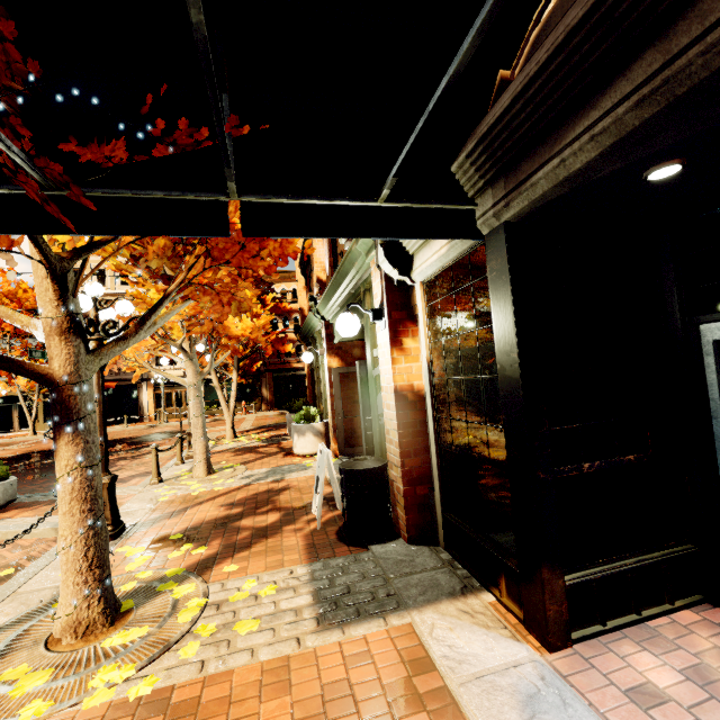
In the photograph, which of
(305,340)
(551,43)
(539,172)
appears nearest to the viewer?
(551,43)

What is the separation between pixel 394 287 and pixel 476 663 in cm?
350

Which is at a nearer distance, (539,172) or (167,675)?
(539,172)

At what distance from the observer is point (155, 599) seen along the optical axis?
346cm

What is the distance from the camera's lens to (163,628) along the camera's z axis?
9.90 ft

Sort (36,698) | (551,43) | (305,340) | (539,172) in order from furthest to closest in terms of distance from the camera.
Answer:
(305,340)
(36,698)
(539,172)
(551,43)

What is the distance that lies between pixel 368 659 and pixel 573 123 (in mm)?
3599

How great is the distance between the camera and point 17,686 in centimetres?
252

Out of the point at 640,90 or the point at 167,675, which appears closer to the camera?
the point at 640,90

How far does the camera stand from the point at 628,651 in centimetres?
243

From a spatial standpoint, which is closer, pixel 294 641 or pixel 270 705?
pixel 270 705

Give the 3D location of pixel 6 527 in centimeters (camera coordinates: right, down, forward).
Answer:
(-582, 275, 592)

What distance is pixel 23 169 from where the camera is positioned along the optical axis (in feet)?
6.88

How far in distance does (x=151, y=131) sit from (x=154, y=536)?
5158 millimetres

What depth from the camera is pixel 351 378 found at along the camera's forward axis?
9.23m

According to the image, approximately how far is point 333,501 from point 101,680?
12.1 feet

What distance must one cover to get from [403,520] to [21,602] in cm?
400

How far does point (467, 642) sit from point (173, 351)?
10640 mm

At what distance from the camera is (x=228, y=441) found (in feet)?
44.2

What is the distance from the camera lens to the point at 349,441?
9.10 metres

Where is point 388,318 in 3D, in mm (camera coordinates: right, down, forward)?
(341, -489, 4285)

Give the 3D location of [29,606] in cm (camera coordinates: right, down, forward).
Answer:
(-324, 242, 353)

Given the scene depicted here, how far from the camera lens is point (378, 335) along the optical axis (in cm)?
468
